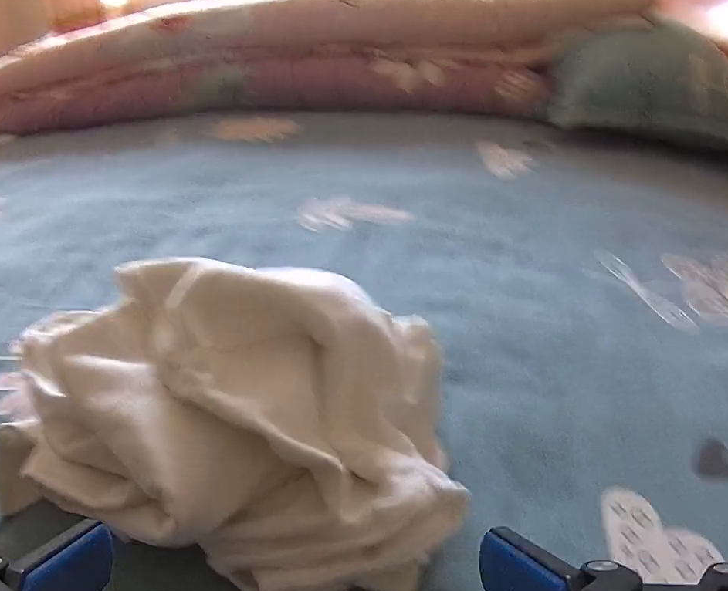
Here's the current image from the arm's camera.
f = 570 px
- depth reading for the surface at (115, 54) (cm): 98.9
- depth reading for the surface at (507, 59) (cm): 94.8
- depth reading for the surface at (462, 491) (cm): 23.1
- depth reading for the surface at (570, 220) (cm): 57.5
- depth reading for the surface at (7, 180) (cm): 70.0
